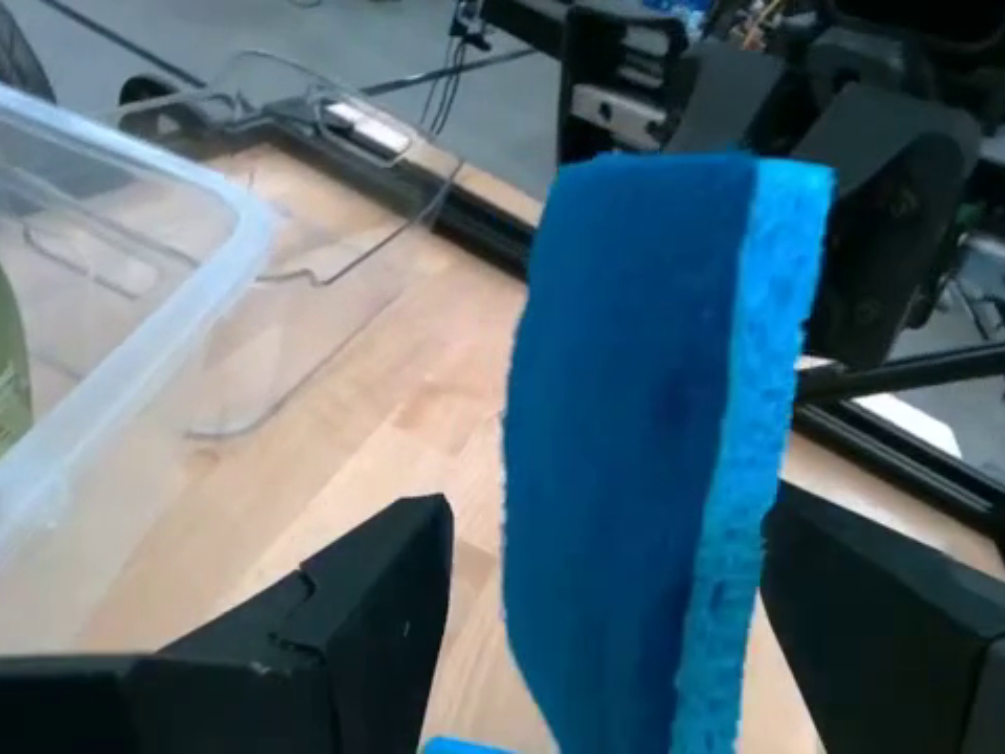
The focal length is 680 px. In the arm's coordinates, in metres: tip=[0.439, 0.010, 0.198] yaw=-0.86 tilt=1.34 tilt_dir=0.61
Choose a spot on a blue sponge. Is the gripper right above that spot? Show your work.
Blue sponge: at (677, 252)
Spot straight below the gripper: (593, 501)
Gap right in the picture ≈ -0.008 m (measured parallel to the ground, though from here the point appears right of the landing spot)
Gap up in the picture ≈ 0.004 m
Picture right, in the arm's axes = (cos(yaw), sin(yaw)) = (cos(-0.86), sin(-0.86)) = (0.652, -0.758)
Picture up, in the arm's axes = (-sin(yaw), cos(yaw)) = (0.758, 0.652)
Move = gap right × picture right + gap up × picture up = -0.008 × (0.652, -0.758) + 0.004 × (0.758, 0.652) = (-0.002, 0.009) m
Target = tip + move = (0.439, 0.010) + (-0.002, 0.009) = (0.437, 0.019) m
Distance to move = √((-0.002)² + 0.009²) = 0.009 m
Lined up (within 0.02 m)? 0.009 < 0.02, so yes
